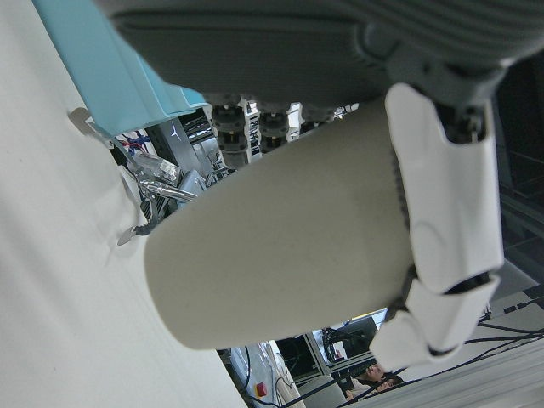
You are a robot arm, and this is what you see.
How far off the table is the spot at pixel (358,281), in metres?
About 0.225 meters
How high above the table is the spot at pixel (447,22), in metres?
About 0.249 meters
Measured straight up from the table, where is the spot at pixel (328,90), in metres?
About 0.234 meters
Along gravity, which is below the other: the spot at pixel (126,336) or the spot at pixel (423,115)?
The spot at pixel (126,336)
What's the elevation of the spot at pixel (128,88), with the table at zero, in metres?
About 0.059 meters
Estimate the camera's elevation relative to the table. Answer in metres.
About 0.221 meters
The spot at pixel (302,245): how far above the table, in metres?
About 0.214 meters
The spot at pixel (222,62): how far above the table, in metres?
About 0.214 meters
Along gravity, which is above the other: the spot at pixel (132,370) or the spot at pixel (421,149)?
The spot at pixel (421,149)
